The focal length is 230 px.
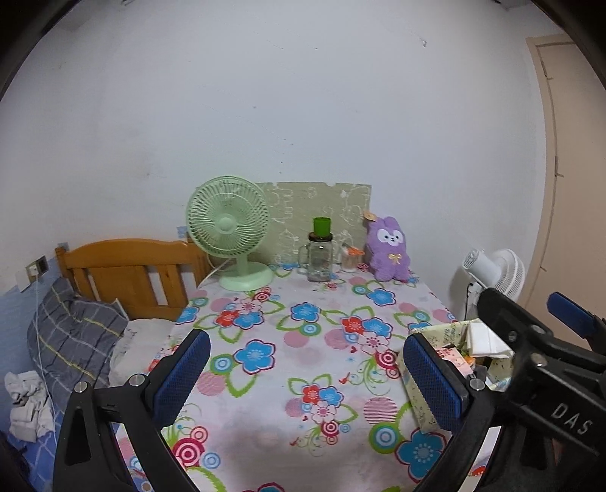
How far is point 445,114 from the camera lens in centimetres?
61.6

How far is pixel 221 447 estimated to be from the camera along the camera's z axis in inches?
9.41

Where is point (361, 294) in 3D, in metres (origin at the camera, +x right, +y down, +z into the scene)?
(0.155, 0.083, 0.634)

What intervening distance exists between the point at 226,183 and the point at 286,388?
0.45m

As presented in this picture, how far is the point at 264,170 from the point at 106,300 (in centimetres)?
96.3

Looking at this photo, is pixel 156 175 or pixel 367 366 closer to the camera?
pixel 367 366

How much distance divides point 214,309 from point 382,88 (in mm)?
862

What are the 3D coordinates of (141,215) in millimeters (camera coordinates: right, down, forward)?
(-621, -186, 708)

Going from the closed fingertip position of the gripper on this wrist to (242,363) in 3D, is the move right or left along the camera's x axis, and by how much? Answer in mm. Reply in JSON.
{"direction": "left", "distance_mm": 118}

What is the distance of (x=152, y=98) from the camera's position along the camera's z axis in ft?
1.75

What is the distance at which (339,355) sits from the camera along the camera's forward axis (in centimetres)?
42.5

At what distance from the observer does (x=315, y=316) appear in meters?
0.54

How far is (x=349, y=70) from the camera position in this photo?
1.827ft

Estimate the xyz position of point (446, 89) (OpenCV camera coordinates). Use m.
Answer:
(0.535, -0.665, 0.568)

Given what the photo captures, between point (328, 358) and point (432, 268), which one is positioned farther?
point (432, 268)

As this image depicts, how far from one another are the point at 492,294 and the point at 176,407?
0.513 ft

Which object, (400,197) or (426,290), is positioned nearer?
(426,290)

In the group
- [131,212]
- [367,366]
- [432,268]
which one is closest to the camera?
[367,366]

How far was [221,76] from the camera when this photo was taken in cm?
54.0

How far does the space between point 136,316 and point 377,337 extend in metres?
1.00

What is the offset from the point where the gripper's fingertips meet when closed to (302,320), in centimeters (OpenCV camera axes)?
(-0.6, 9.5, 39.9)

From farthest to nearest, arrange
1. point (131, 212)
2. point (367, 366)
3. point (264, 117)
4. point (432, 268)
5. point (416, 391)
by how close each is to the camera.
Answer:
point (432, 268) > point (131, 212) > point (264, 117) > point (367, 366) > point (416, 391)

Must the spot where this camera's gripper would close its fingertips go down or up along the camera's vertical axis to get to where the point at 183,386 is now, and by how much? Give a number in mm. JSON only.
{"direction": "down", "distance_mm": 17}

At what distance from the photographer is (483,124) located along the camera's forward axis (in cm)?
61.8

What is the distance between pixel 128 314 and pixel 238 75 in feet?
3.54

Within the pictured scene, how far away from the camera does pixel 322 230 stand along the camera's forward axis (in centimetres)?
65.1

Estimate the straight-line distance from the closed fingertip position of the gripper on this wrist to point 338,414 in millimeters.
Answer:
267
